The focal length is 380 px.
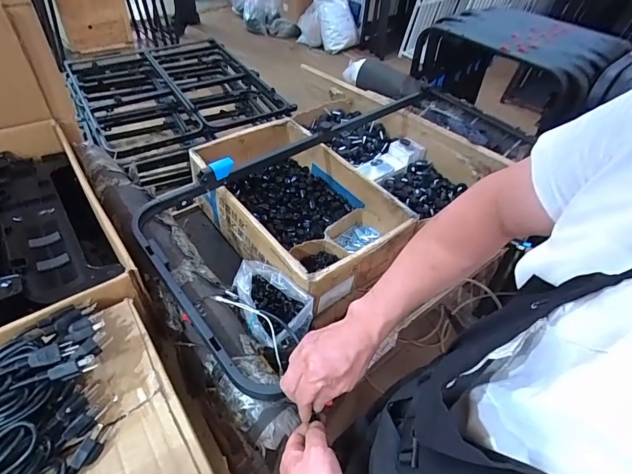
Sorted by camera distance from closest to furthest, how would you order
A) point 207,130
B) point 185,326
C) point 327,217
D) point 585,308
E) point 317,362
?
1. point 585,308
2. point 317,362
3. point 185,326
4. point 327,217
5. point 207,130

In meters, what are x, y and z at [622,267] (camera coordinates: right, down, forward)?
(0.197, 0.019, 0.264)

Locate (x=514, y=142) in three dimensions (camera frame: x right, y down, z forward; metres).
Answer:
(0.554, -0.268, 1.122)

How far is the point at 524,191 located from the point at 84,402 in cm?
60.8

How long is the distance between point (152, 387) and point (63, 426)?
0.114m

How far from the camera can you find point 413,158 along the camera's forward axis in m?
1.194

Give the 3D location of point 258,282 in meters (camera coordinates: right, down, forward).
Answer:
(-0.123, 0.096, 0.785)

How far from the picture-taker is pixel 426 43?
1.195 meters

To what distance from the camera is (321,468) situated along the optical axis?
43.8 cm

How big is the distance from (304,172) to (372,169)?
207mm

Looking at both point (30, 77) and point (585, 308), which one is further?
point (30, 77)

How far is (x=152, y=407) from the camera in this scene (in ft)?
1.639

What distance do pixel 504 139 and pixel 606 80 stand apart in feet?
0.821

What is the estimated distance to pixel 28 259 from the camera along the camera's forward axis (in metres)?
0.664

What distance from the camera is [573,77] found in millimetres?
1074

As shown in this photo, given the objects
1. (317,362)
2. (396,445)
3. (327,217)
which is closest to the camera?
(396,445)

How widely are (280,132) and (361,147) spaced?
0.918 feet

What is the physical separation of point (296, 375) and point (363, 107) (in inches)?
42.93

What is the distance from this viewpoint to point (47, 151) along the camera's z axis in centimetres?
90.2

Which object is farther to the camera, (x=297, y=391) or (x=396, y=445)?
(x=297, y=391)

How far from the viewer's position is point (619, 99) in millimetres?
343

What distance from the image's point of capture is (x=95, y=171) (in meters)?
0.870

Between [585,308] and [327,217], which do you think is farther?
[327,217]
